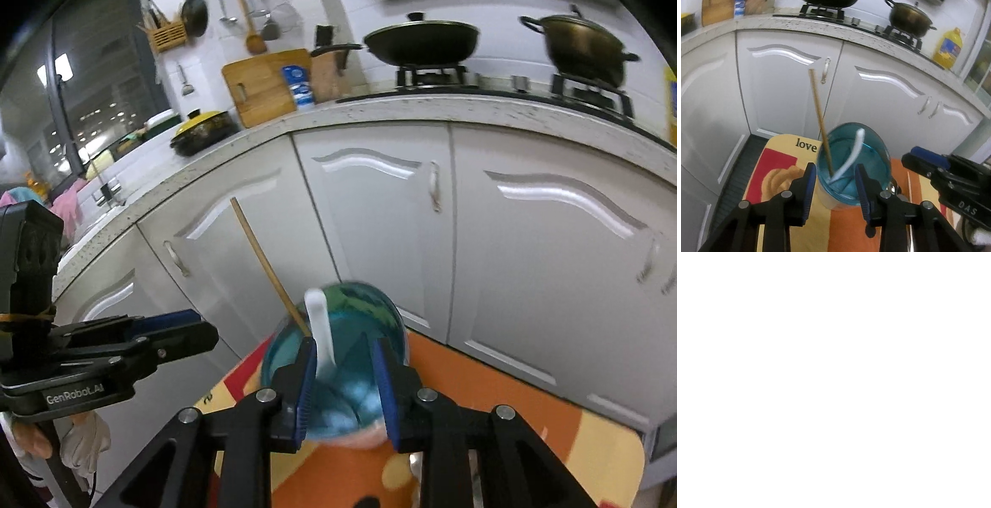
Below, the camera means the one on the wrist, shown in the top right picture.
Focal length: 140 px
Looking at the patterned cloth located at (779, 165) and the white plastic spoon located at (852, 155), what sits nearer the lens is the white plastic spoon.
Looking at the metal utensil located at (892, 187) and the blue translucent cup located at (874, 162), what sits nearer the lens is the blue translucent cup.
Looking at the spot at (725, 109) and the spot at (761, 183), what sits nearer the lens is the spot at (761, 183).
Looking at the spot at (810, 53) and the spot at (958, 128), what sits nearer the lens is the spot at (810, 53).
